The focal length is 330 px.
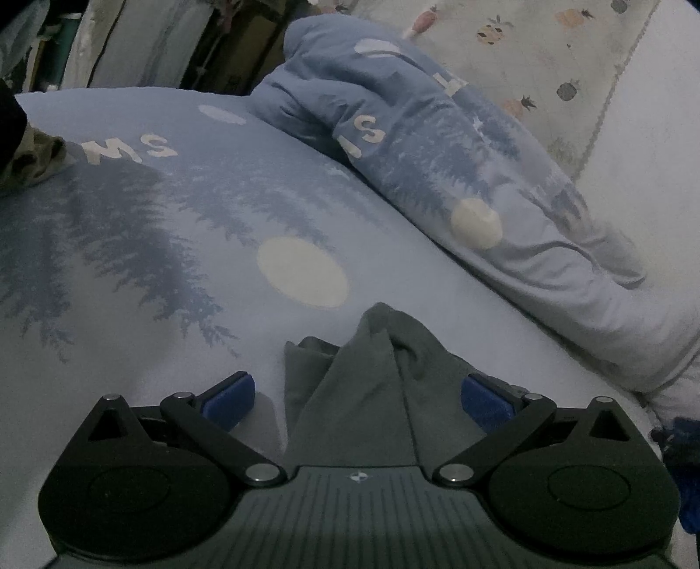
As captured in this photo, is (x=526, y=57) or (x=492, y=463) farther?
(x=526, y=57)

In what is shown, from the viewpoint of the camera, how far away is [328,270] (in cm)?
26.0

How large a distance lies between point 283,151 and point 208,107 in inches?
7.33

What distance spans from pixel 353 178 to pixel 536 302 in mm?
336

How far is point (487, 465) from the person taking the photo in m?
0.06

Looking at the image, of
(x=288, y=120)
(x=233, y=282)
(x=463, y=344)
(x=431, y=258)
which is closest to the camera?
(x=233, y=282)

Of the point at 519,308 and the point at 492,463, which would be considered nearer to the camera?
the point at 492,463

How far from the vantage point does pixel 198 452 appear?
0.228 feet

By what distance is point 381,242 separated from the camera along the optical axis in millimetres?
361

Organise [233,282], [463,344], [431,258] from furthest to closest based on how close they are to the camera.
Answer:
[431,258] → [463,344] → [233,282]

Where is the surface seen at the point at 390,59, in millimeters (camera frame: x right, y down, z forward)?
(63, -417, 487)

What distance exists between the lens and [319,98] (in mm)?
496

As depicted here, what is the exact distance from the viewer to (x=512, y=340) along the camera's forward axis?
35.2 cm

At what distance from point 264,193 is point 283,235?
73 millimetres

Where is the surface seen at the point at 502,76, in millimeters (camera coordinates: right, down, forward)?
(507, -736, 875)

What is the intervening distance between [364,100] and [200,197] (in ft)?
1.19

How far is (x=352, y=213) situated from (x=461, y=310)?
16.9 cm

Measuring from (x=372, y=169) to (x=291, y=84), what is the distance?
0.26m

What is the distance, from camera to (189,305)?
16.1 cm

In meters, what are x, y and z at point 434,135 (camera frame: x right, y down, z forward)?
(0.120, -0.236, 0.453)

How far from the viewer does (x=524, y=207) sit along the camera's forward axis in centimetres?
44.5

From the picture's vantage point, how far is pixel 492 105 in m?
0.60

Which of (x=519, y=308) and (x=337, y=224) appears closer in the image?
(x=337, y=224)
